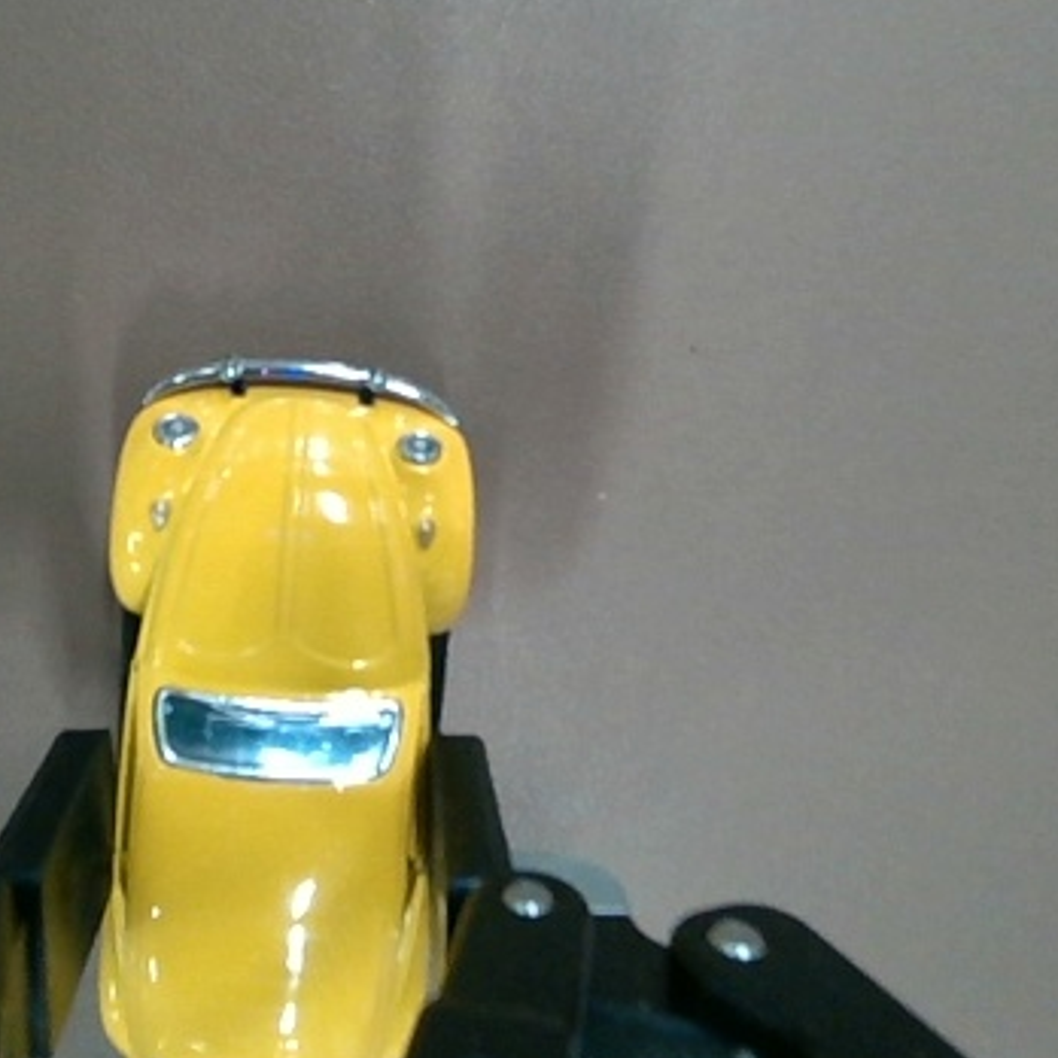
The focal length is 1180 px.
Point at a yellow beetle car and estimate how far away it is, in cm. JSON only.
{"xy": [296, 497], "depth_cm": 14.4}
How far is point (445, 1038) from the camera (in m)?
0.090
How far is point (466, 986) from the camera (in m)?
0.100
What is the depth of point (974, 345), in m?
0.170
